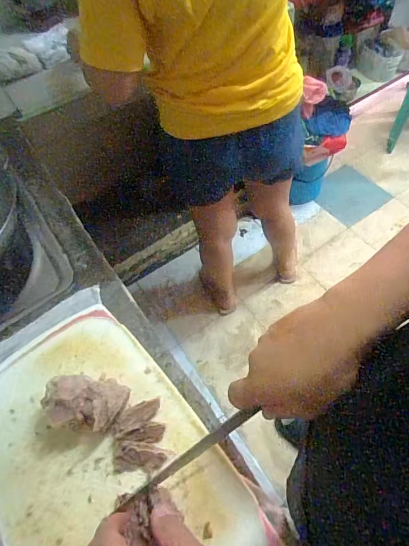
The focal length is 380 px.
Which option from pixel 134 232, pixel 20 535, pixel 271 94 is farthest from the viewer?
pixel 134 232

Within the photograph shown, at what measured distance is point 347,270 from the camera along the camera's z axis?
1.640m

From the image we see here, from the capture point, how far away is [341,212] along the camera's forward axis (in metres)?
1.699

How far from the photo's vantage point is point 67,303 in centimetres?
55.3

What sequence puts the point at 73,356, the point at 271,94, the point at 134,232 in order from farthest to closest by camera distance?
the point at 134,232, the point at 271,94, the point at 73,356

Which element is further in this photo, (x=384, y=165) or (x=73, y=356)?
(x=384, y=165)

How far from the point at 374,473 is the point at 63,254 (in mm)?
514

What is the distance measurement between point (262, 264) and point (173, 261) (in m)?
0.384

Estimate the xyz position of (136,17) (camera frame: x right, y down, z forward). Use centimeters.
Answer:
(-11.3, -42.5, 59.4)

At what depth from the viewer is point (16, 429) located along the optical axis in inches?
18.40

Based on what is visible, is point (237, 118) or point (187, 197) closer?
point (237, 118)

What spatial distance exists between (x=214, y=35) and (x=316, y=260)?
1.131 meters

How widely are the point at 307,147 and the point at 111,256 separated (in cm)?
90.3

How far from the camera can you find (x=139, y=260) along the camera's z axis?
1.601 meters

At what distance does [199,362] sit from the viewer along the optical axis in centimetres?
144.0

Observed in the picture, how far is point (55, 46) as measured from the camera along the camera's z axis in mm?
916

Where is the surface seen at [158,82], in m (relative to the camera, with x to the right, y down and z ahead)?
(-0.090, -0.373, 0.707)

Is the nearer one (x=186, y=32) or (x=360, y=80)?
(x=186, y=32)

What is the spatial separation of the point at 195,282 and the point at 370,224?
0.841 meters

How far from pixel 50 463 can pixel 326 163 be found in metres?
1.504

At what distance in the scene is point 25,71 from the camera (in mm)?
909

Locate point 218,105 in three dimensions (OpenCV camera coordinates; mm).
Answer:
(28, -347, 748)

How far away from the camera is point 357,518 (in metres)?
0.393
